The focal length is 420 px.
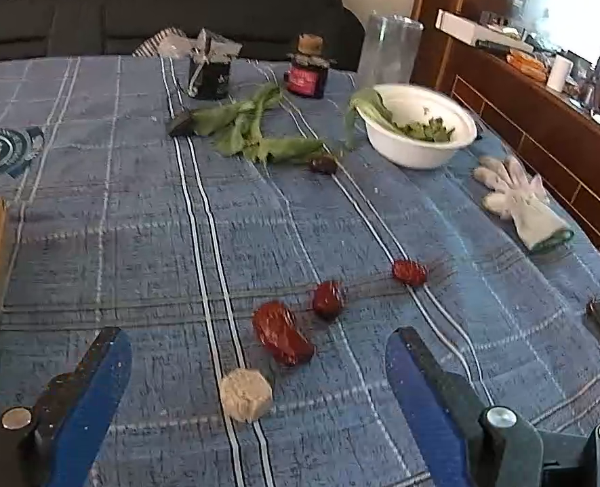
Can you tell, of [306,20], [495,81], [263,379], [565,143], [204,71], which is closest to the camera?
[263,379]

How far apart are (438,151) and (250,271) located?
0.26 metres

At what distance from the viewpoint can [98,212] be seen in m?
0.31

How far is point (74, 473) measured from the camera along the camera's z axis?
0.210ft

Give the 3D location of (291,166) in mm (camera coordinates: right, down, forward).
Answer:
(-9, -78, 419)

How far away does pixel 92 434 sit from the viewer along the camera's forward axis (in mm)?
76

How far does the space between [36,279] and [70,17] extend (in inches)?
46.65

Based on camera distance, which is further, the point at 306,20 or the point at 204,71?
the point at 306,20

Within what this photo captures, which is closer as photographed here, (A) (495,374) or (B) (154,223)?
(A) (495,374)

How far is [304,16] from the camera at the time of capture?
4.079 feet

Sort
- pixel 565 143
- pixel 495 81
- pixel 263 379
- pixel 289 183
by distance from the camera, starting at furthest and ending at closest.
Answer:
1. pixel 495 81
2. pixel 565 143
3. pixel 289 183
4. pixel 263 379

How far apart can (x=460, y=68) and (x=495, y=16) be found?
21.1 cm

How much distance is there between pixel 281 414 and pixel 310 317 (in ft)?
0.25

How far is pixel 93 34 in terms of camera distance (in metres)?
1.06

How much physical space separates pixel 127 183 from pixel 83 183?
0.04 metres

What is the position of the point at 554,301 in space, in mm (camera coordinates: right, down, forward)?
(225, 53, 316)

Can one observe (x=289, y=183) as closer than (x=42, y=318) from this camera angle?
No

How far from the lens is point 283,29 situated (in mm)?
1242

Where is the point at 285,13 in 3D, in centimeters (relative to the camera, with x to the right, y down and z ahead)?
(-3.6, -75.1, 122.4)

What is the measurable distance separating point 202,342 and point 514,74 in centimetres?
92.2

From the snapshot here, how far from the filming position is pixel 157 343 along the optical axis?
23.5cm

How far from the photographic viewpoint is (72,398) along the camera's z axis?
74mm

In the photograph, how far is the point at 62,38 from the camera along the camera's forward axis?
3.393ft
